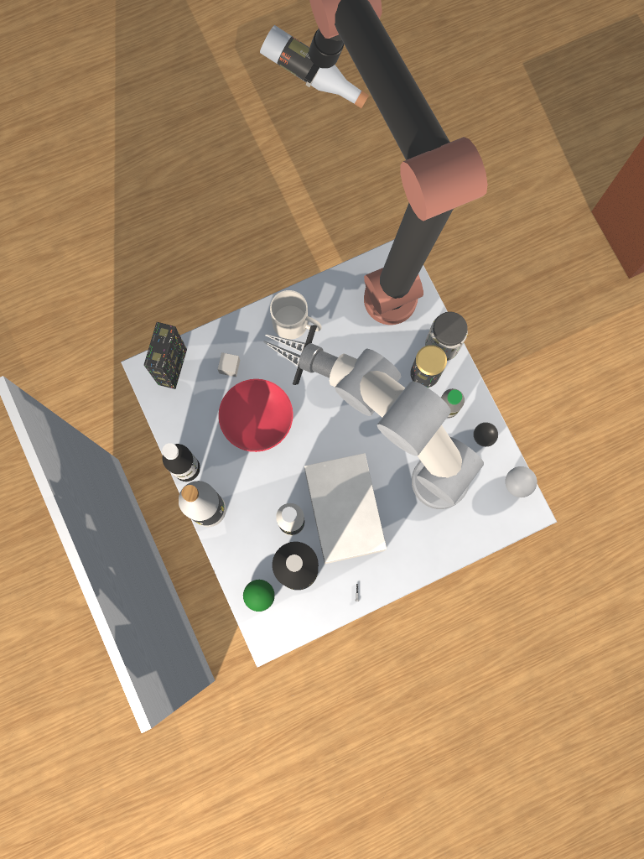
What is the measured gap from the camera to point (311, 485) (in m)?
1.910

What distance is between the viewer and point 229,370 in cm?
200.1

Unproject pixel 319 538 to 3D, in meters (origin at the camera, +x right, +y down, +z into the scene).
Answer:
(-0.006, 0.234, 1.969)

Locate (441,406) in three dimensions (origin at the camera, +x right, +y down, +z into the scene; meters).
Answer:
(0.214, -0.041, 1.636)

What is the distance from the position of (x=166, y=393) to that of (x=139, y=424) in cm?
94.1

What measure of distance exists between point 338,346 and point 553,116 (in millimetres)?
1606

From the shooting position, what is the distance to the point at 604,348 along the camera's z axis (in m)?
2.994

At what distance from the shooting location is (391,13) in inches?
126.76

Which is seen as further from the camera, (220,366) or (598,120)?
(598,120)

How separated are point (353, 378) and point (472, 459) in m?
0.283

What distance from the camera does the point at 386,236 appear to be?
3063mm

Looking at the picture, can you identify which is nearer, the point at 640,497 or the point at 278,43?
the point at 278,43

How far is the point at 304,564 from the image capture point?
1684mm

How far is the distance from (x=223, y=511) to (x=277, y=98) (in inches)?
70.76

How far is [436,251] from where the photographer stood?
10.020 ft

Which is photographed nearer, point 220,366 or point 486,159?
point 220,366

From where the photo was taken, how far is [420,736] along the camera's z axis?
276.2 cm
